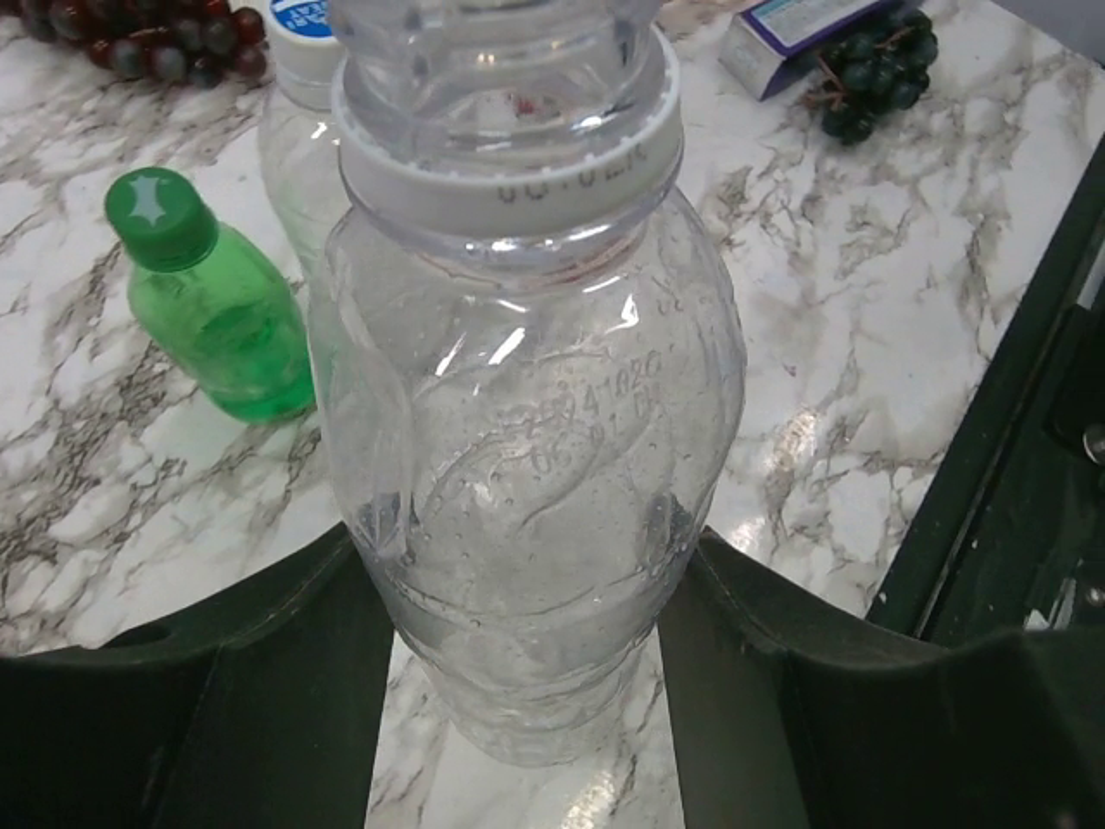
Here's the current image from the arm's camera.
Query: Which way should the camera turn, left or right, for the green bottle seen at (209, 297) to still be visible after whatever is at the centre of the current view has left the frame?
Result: left
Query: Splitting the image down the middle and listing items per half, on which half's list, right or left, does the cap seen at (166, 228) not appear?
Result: right
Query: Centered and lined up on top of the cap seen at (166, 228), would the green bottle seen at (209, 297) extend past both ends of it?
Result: yes
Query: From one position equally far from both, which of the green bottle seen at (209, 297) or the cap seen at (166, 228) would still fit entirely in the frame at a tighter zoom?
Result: the cap
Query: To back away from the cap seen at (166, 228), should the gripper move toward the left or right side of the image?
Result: right
